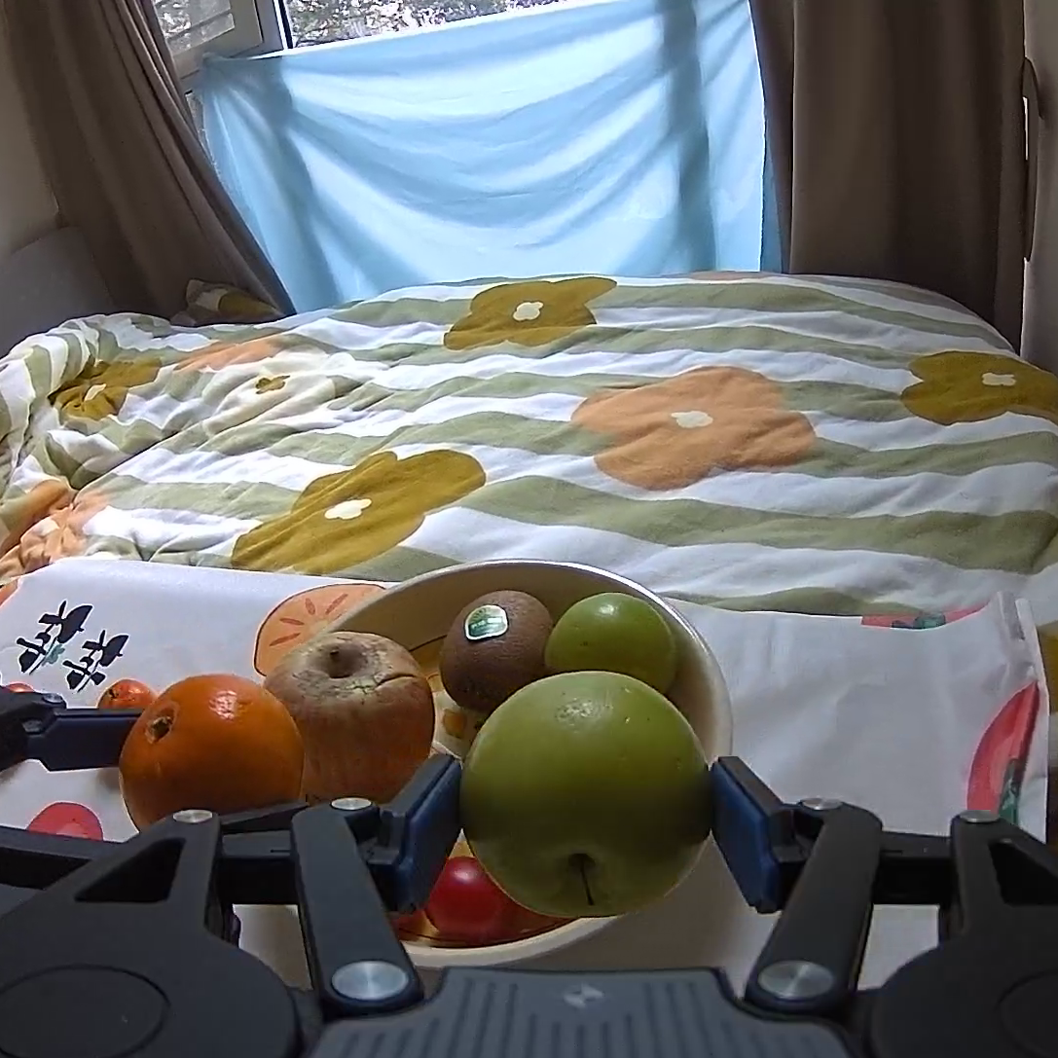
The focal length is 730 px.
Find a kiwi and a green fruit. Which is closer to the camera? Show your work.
Kiwi: at (492, 652), depth ≈ 29.9 cm
Green fruit: at (583, 780), depth ≈ 12.1 cm
Compare the depths: 12.1 < 29.9
Closer: green fruit
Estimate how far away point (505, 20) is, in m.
1.147
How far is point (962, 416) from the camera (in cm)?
76.7
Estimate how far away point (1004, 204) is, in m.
1.005
